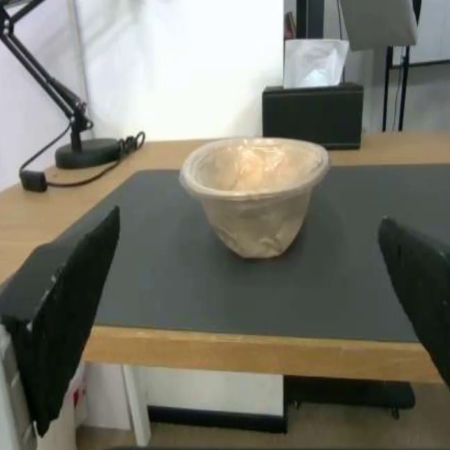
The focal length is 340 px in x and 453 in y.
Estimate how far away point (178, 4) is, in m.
0.818
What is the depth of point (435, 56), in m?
2.524
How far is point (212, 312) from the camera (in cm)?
28.5
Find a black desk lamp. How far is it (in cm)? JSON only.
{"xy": [80, 154], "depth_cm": 71.1}
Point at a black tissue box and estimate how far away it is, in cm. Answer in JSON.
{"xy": [323, 116], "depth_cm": 67.3}
